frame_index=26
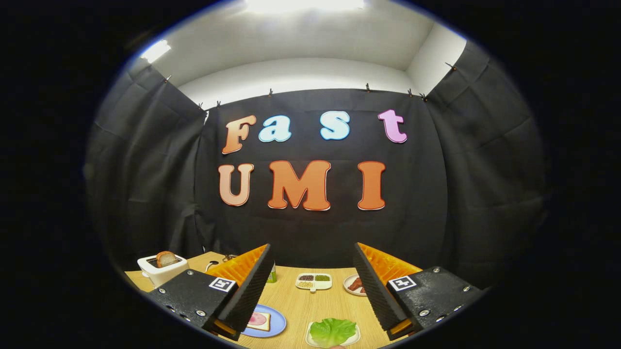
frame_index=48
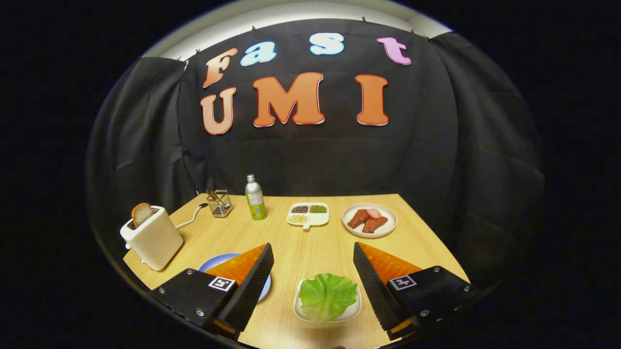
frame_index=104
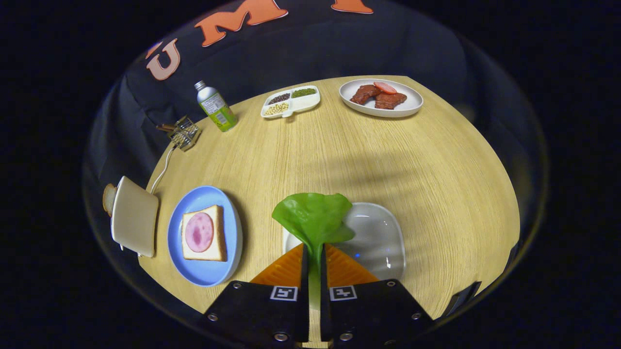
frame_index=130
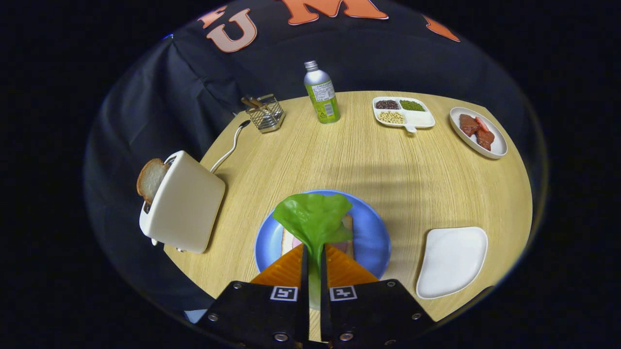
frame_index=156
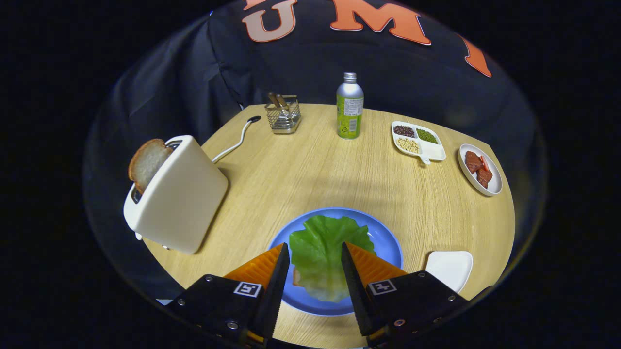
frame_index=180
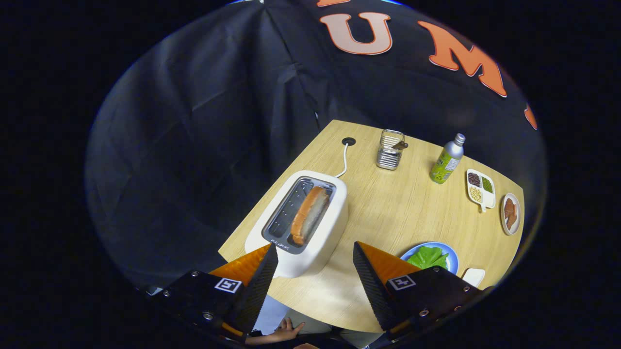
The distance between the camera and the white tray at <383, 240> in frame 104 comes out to 15.8 centimetres.
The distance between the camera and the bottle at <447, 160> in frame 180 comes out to 33.0 centimetres.
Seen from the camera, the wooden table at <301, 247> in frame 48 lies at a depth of 44.3 centimetres.
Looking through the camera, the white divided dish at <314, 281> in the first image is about 57.5 centimetres away.
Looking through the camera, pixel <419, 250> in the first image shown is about 72.0 centimetres away.
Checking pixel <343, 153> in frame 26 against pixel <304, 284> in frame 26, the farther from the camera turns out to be pixel <343, 153> in frame 26.
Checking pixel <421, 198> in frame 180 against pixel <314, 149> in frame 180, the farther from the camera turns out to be pixel <314, 149> in frame 180.
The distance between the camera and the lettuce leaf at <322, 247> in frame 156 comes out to 21.8 centimetres.
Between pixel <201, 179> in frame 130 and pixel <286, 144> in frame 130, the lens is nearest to pixel <201, 179> in frame 130.
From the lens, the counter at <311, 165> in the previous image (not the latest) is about 37.0 centimetres away.
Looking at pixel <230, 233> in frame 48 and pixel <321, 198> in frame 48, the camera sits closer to pixel <230, 233> in frame 48.
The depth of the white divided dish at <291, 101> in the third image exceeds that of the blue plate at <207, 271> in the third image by 19.5 centimetres.
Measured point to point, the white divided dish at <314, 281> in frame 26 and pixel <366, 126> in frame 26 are 103.6 centimetres apart.
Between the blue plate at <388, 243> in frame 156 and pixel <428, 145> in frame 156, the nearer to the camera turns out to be the blue plate at <388, 243> in frame 156.
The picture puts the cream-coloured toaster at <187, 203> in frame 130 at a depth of 24.2 centimetres.
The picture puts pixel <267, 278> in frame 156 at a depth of 8.0 centimetres.
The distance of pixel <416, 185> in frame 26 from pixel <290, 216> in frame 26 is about 78.2 centimetres.
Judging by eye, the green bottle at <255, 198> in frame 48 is 56.1 centimetres from the camera.
